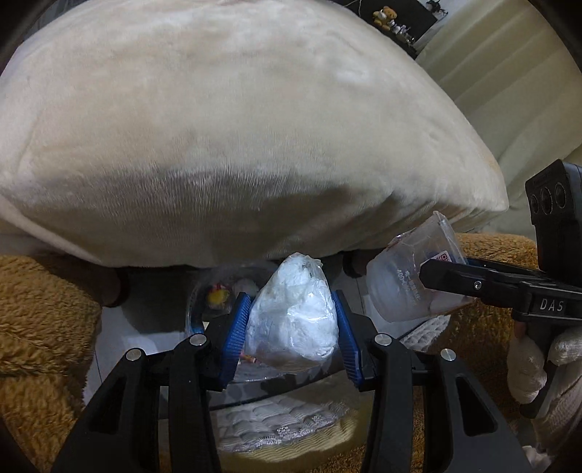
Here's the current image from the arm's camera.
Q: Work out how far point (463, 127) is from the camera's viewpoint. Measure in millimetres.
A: Approximately 437 mm.
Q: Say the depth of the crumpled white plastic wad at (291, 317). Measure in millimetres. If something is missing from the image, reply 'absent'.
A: Looks like 90 mm.
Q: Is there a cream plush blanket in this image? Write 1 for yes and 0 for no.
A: 1
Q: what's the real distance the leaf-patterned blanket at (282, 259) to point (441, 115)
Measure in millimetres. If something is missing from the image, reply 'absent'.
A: absent
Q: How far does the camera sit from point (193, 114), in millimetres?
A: I'd say 116 mm.
